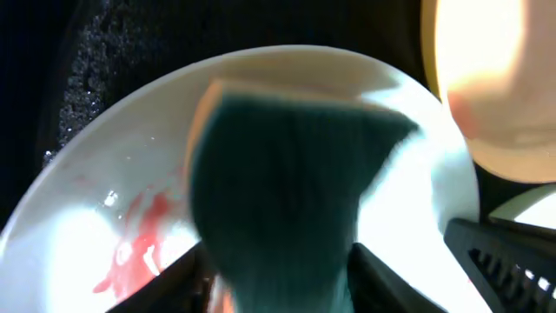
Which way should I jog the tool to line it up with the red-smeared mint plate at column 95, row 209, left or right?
left
